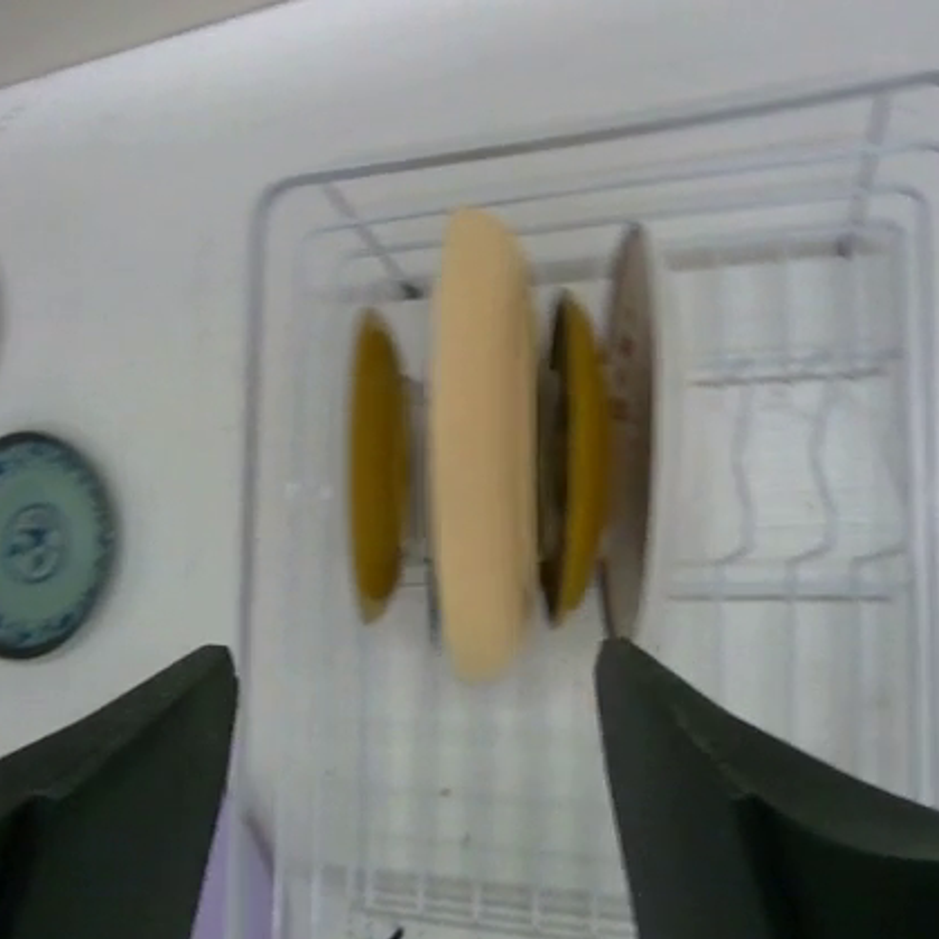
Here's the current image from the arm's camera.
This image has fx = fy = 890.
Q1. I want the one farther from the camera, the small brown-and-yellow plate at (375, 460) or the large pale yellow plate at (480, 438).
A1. That's the small brown-and-yellow plate.

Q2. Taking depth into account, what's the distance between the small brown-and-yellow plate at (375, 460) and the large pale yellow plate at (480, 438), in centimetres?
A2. Just about 9 cm.

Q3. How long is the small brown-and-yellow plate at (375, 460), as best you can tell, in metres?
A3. Around 0.13 m, longest side.

